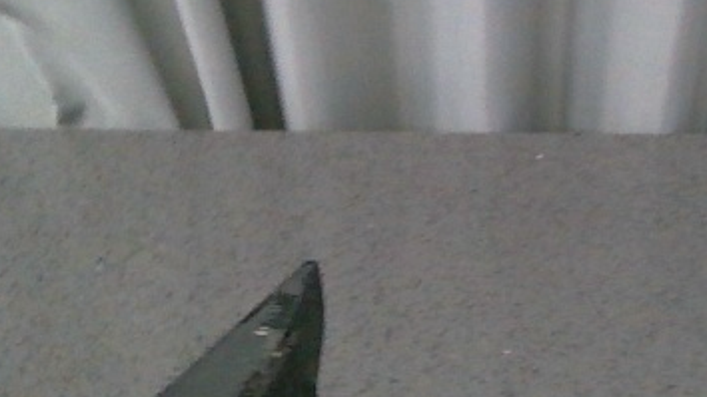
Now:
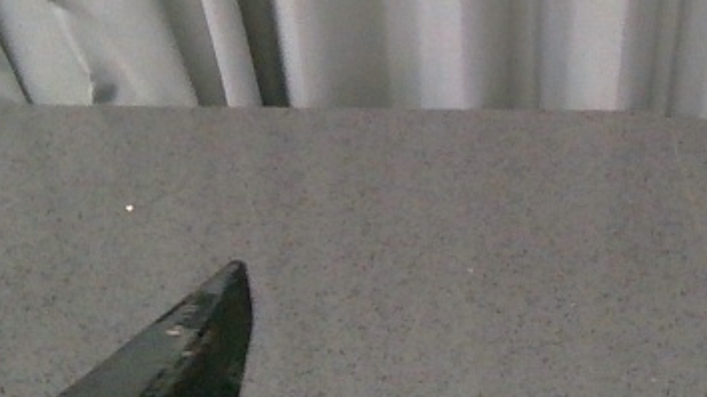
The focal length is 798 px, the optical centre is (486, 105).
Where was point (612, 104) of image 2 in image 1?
[656, 126]
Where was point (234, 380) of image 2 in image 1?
on the gripper
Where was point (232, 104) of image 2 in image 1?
[219, 127]
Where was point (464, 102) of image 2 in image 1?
[486, 125]
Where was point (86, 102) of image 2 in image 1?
[50, 125]
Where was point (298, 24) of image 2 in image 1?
[294, 39]
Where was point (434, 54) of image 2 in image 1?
[451, 70]
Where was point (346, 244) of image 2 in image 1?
[356, 316]
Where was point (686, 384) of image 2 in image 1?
out of view
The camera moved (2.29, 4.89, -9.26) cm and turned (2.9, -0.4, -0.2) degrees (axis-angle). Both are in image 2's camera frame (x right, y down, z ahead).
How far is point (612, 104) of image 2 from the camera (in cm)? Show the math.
In image 1: (656, 126)
Lens distortion: small
Corrected for the turn = (656, 126) rotated by (-2.9, 0.4, 0.2) degrees = (662, 167)
Shift in y = 167 - 104 = 63 px
Pixels from centre = 167 - 105 = 62 px
Depth = (focal length × move down - pixels from centre × move ahead) / shift = (798 × 4.89 - 62 × (-9.26)) / 63 = (3902.22 - (-574.12)) / 63 = 4476.34 / 63 = 71.1 cm
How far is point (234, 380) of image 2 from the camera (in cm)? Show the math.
In image 1: it moves with the camera, so can't triangulate
Depth ≈ 9.3 cm
